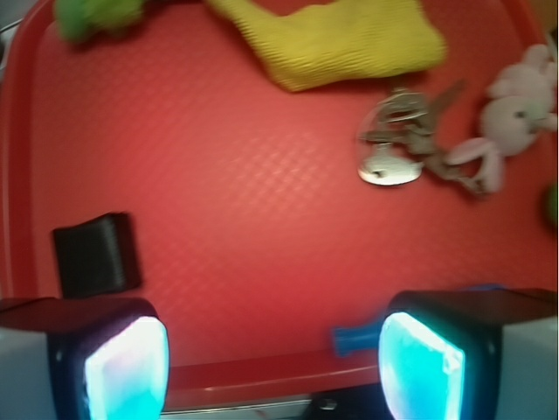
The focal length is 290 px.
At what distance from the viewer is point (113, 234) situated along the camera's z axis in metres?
0.180

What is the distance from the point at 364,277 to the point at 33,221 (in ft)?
0.793

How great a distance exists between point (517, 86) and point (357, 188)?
0.446ft

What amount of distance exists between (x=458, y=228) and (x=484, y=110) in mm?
86

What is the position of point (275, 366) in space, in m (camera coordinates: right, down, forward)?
(0.006, 0.097, 0.182)

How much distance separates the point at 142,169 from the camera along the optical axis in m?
0.205

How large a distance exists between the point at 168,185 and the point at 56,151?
3.60 inches

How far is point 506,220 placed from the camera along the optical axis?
20.1 cm

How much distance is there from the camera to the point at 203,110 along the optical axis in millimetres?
209

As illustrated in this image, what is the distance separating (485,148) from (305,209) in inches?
5.12

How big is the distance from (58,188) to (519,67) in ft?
1.143

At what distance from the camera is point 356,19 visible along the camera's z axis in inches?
7.59

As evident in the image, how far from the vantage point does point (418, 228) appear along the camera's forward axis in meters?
0.201

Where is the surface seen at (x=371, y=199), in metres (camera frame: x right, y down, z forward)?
(0.075, -0.011, 0.203)

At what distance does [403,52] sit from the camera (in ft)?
0.625

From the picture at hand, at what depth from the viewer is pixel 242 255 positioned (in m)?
0.199

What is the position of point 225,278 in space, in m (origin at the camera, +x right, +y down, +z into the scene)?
(-0.027, 0.044, 0.197)

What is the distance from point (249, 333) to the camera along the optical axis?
0.193m
